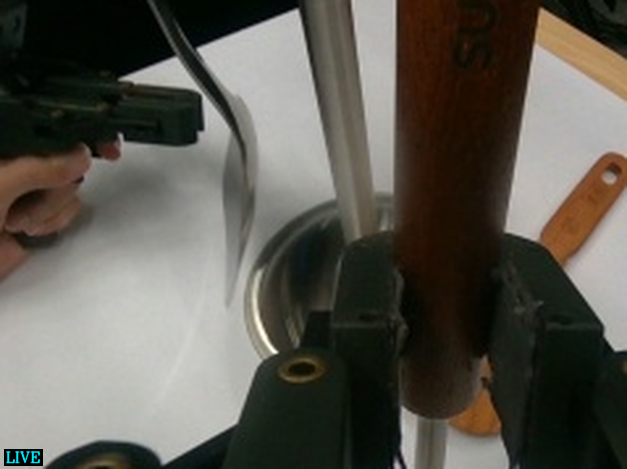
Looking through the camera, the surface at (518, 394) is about 77 mm away.
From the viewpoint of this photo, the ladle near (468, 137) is 76 mm away.
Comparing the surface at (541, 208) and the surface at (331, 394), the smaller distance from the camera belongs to the surface at (331, 394).
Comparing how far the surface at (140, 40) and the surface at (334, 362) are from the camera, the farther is the surface at (140, 40).
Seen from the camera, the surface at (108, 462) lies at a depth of 62 mm.
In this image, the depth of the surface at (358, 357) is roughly 76 mm.
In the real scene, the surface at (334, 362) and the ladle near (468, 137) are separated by 35 mm, point to point.
